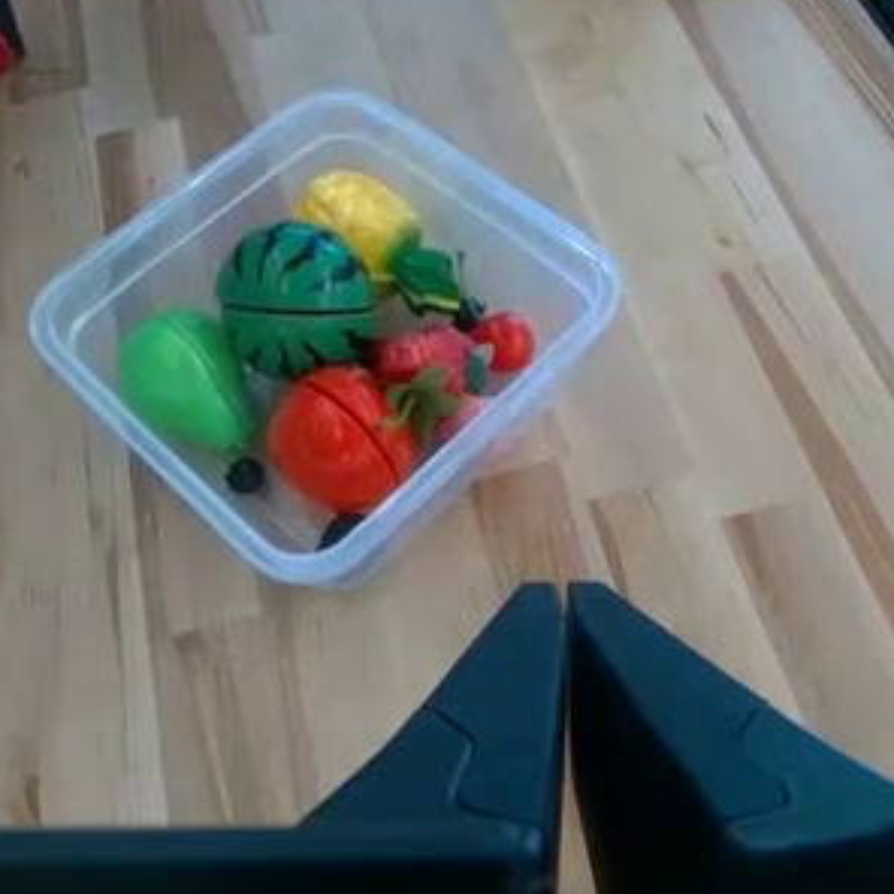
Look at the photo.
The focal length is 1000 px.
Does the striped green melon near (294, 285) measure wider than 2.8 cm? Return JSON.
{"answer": true}
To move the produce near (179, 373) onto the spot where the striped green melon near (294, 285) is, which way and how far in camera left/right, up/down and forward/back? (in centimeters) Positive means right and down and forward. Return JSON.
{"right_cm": 4.5, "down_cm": -3.2, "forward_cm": -0.8}
